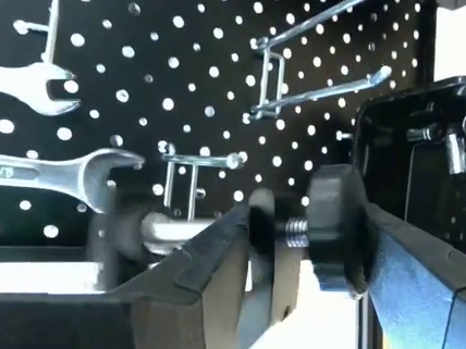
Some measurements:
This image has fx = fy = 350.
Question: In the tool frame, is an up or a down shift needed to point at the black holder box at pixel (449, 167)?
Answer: down

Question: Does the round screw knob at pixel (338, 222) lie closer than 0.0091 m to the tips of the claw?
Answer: no

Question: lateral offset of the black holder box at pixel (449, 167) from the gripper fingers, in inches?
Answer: 4.0 in right

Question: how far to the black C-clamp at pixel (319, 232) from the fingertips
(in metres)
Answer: about 0.018 m

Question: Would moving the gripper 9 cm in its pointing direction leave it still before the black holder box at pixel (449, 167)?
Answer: yes

